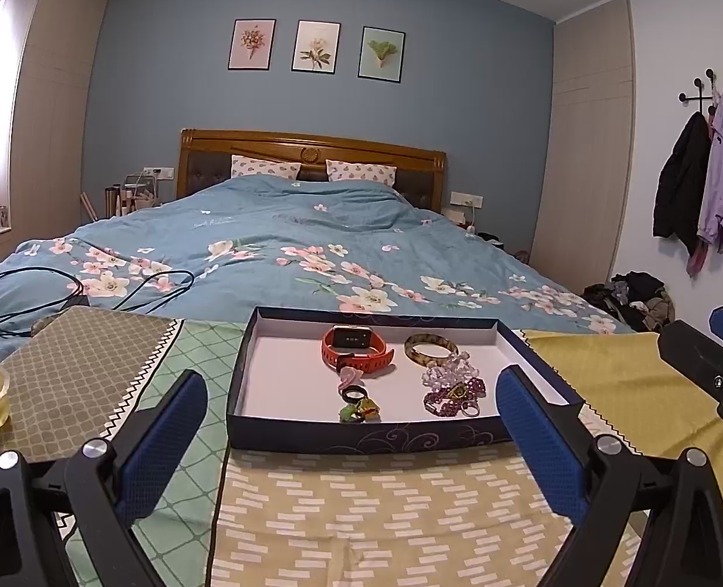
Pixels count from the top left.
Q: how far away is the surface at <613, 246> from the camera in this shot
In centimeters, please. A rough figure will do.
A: 178 centimeters.
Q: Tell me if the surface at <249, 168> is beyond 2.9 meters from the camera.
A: No.
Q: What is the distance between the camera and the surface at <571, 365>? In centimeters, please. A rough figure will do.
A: 40 centimeters.
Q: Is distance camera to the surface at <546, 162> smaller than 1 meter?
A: No.
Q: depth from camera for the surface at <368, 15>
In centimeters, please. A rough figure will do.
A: 197 centimeters.
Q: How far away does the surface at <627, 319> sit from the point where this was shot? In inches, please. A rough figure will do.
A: 54 inches.
